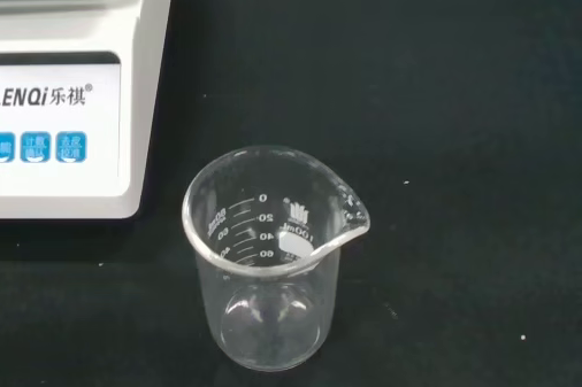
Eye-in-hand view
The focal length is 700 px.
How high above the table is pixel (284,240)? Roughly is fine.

3 cm

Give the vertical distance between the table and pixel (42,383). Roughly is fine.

0 cm

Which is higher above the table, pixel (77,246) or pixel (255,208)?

Pixel (255,208)

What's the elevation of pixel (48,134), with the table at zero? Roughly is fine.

3 cm

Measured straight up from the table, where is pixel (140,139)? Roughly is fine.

2 cm

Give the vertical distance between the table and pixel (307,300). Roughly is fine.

5 cm

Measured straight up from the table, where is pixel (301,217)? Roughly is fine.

5 cm

